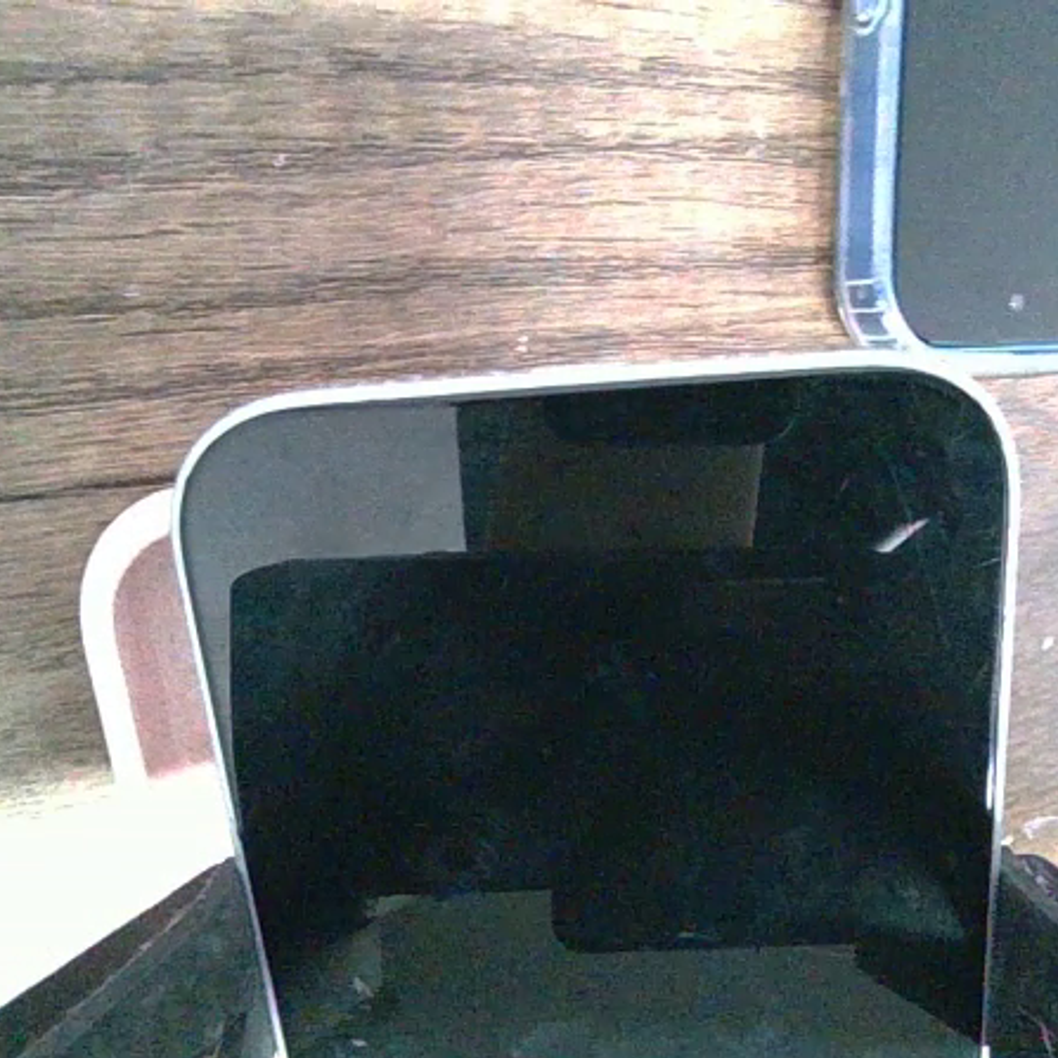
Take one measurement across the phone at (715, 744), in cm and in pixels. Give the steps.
True span ≈ 6.8 cm
Edges: (221, 744), (1002, 744)
Span in the image = 1002 - 221 = 781 px
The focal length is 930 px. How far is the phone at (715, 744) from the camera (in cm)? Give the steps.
Distance from the camera = focal length × true span / span in the image = 930 × 6.8 / 781 = 8.1 cm
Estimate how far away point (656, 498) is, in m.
0.07
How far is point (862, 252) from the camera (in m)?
0.14
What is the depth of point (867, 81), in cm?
12.8
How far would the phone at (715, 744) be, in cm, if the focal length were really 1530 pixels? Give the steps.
Distance from the camera = focal length × true span / span in the image = 1530 × 6.8 / 781 = 13.3 cm
